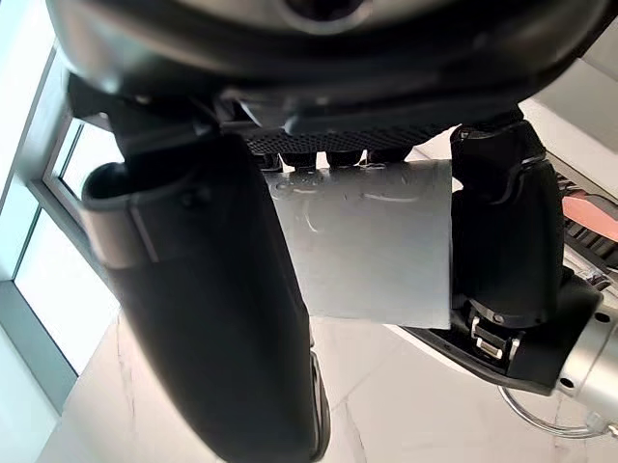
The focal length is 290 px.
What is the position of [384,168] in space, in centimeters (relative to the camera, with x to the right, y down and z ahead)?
(2.8, -2.6, 11.4)

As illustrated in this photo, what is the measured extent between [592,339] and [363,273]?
0.340ft

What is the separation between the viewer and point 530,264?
0.364 feet

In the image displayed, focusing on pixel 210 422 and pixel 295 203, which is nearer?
pixel 210 422

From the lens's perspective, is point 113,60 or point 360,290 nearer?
point 113,60

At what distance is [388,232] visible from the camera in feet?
0.37

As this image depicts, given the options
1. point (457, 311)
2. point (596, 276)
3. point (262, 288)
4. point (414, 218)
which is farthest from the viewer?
point (596, 276)

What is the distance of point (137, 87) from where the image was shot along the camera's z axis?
0.155 ft

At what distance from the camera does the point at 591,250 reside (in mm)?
520

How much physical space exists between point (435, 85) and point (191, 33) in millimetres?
36

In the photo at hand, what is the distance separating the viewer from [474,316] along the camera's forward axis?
139 mm

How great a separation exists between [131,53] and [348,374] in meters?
0.90

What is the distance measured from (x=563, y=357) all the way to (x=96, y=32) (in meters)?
0.18

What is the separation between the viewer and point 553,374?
12.8 cm

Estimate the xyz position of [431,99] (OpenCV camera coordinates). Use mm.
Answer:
(19, -22, 48)

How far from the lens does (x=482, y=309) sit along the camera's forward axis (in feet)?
0.43

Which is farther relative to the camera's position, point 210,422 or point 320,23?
point 210,422

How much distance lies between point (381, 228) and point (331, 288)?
0.107 feet

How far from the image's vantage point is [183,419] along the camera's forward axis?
0.204ft

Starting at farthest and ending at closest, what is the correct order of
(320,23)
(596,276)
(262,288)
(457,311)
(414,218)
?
1. (596,276)
2. (457,311)
3. (414,218)
4. (262,288)
5. (320,23)

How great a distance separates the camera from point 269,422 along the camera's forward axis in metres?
0.07

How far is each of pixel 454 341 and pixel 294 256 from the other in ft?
0.32

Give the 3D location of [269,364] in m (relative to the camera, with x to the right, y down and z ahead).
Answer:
(-0.010, 0.028, 0.063)
